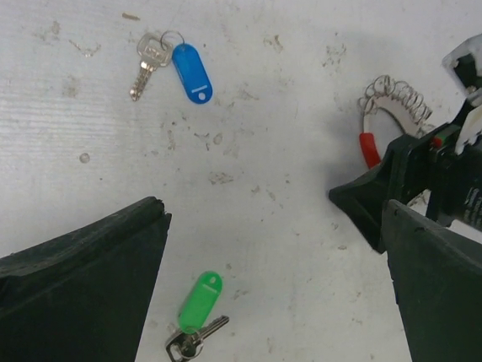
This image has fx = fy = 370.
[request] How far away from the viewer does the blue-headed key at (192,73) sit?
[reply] Around 29.0 centimetres.
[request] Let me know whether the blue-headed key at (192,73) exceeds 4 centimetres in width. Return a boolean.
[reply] False
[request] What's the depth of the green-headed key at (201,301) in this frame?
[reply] Around 28.7 centimetres.
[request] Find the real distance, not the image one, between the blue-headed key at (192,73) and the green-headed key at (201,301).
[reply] Around 18.1 centimetres.
